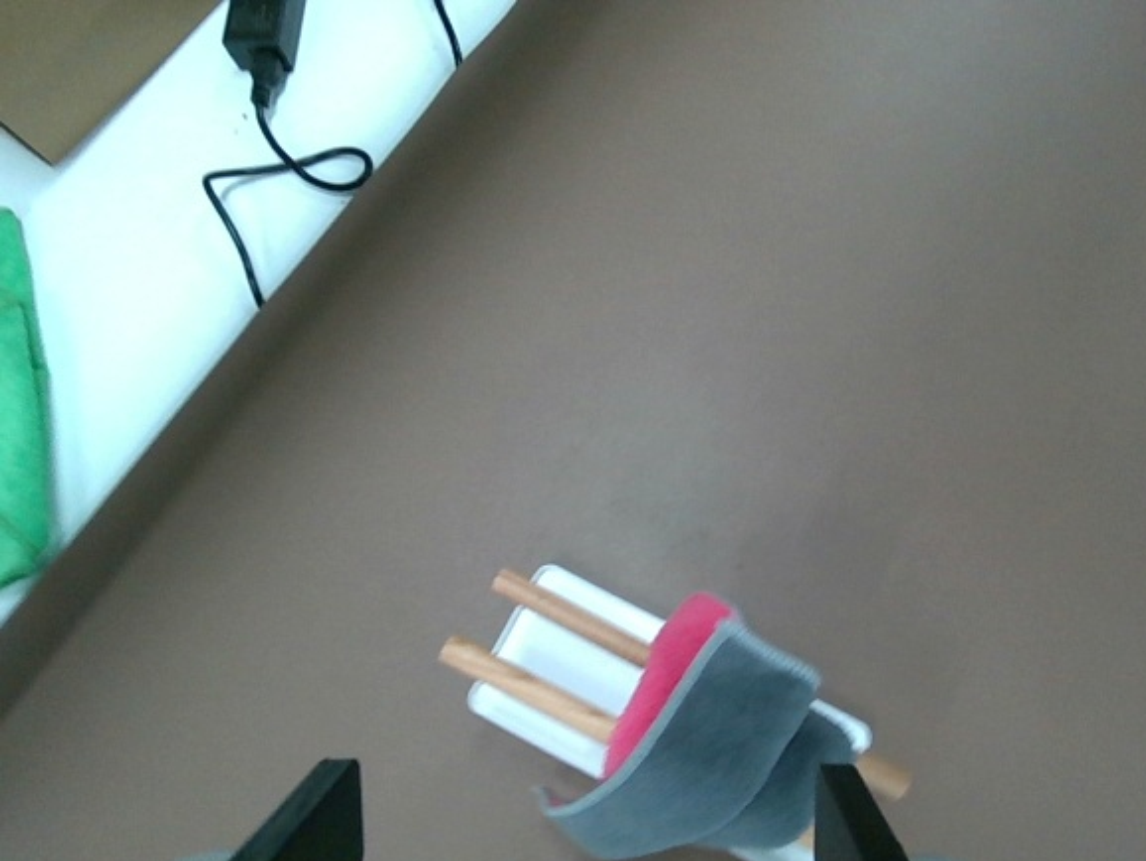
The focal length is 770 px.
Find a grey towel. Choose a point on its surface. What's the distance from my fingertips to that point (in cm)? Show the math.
Where the fingertips would meet: pixel (592, 775), depth ~ 16.4 cm
Grey towel: pixel (720, 772), depth ~ 35.3 cm
Forward = object depth - fingertip depth = 35.3 - 16.4 = 18.9 cm
Right of the fingertips ~ 4.7 cm
Down from the fingertips ~ 7.0 cm
Distance = sqrt(forward**2 + right**2 + down**2) = sqrt(18.9**2 + 4.7**2 + 7.0**2) = 20.7 cm
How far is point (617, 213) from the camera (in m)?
0.581
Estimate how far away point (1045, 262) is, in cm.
57.4
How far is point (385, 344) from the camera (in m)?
0.553
